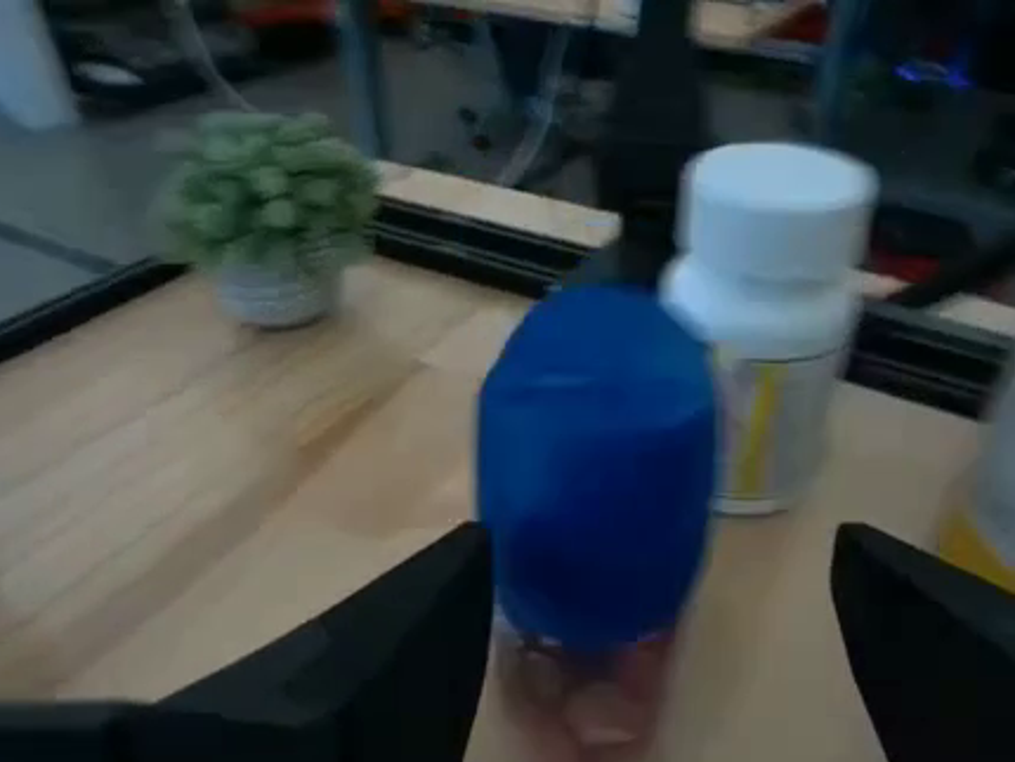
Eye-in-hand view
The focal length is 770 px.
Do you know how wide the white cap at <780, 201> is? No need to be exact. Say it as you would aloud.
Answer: Two inches.
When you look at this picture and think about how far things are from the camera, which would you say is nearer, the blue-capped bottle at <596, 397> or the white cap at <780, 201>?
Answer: The blue-capped bottle.
